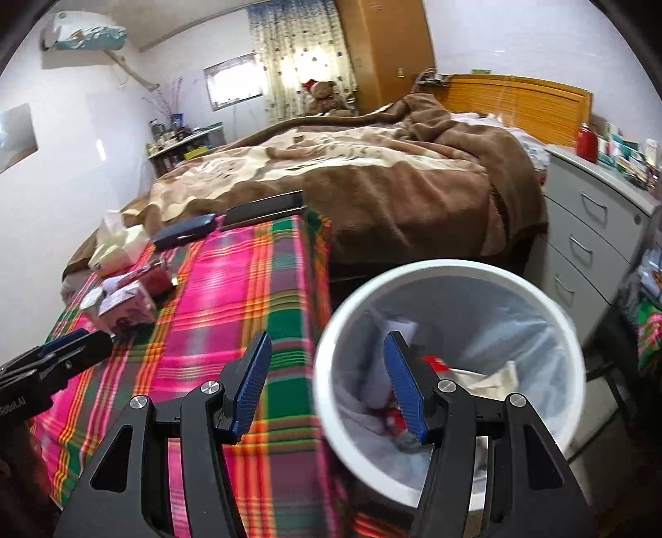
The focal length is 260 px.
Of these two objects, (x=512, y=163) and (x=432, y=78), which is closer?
(x=512, y=163)

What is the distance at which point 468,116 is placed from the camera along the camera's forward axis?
1.01 meters

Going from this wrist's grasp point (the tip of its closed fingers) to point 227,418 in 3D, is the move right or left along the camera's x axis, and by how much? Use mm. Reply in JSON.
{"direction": "left", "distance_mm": 30}

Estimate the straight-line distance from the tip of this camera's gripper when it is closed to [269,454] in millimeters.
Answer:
98

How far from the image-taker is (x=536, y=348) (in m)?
0.18

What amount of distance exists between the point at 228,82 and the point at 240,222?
2.57 m

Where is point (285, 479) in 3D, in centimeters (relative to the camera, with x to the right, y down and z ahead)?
(-2.6, 13.6, 12.8)

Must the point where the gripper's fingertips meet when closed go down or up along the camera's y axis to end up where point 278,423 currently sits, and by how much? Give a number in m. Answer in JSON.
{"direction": "down", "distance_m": 0.072}

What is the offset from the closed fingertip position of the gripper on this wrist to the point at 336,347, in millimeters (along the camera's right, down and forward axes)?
(9, 22, 75)

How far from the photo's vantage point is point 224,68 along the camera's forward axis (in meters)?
1.82

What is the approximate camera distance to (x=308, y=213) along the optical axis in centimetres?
47.7

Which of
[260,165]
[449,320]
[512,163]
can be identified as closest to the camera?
[449,320]

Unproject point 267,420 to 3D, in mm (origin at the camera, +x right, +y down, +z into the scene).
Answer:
(-42, 108, 166)

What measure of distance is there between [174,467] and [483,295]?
338 mm

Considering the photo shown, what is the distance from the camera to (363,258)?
62.5cm

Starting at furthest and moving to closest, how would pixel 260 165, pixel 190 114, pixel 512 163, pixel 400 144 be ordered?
pixel 190 114, pixel 260 165, pixel 400 144, pixel 512 163

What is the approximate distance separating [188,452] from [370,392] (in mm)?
246

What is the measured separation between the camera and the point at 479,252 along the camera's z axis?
62.9 cm

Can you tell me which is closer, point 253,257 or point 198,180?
point 253,257

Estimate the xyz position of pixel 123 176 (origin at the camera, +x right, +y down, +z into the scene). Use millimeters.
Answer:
(-1685, -831, 1524)

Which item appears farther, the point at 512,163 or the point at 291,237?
the point at 512,163

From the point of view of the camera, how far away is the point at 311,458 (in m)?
0.14

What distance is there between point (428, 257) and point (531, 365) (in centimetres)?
47.6

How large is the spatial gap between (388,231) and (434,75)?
1.62 m

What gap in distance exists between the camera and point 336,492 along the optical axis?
12.9 centimetres

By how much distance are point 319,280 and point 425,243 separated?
37.0 centimetres

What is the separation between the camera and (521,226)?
1.884ft
